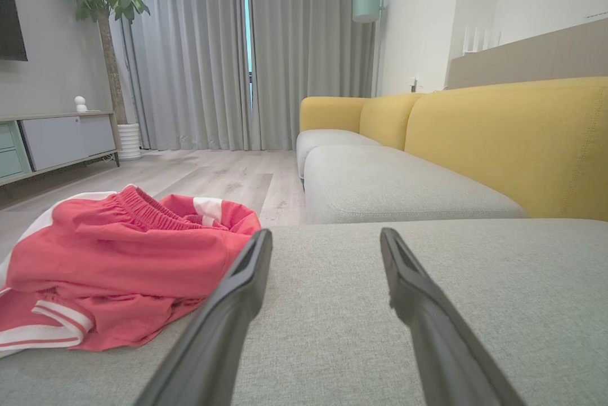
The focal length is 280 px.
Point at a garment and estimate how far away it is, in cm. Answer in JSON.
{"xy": [104, 264], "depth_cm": 21.6}
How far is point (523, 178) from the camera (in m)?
0.798
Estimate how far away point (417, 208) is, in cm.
68.4
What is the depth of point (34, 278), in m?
0.209
